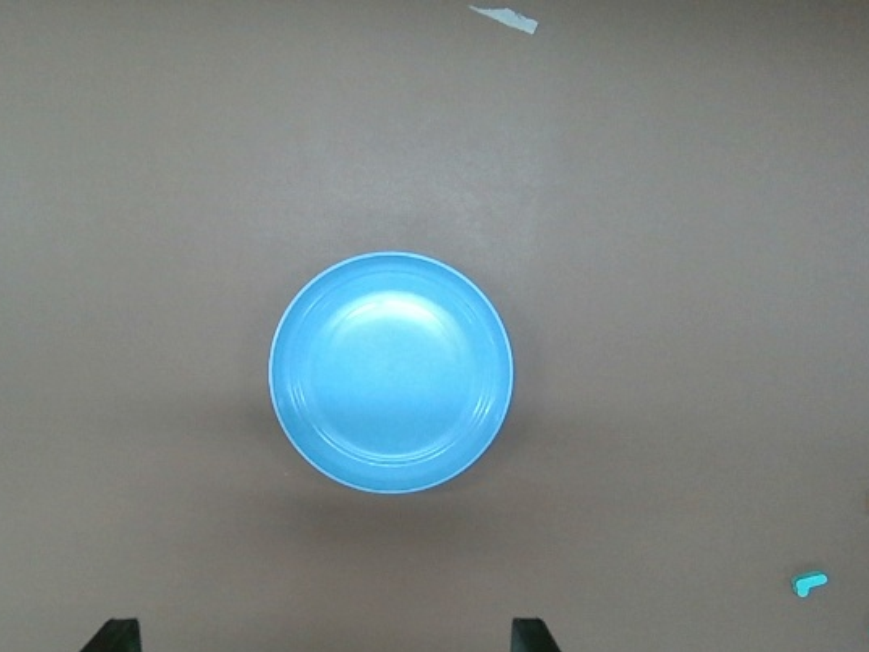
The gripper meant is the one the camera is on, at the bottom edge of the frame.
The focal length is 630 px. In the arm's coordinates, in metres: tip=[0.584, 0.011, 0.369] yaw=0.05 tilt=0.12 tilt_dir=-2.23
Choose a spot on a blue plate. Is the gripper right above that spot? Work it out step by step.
Blue plate: at (389, 359)
Where the gripper would land: (390, 388)
Gap right in the image ≈ -0.001 m
Gap up in the image ≈ 0.024 m
Image right, in the arm's axes = (cos(yaw), sin(yaw)) = (cos(0.05), sin(0.05)) = (0.999, 0.050)
Image up, in the arm's axes = (-sin(yaw), cos(yaw)) = (-0.050, 0.999)
Move = gap right * image right + gap up * image up = -0.001 * (0.999, 0.050) + 0.024 * (-0.050, 0.999) = (-0.002, 0.024) m
Goal = tip + move = (0.584, 0.011) + (-0.002, 0.024) = (0.582, 0.035) m
Distance to move = sqrt((-0.002)^2 + 0.024^2) = 0.024 m
Lined up (within 0.02 m)? 0.024 >= 0.02, so no
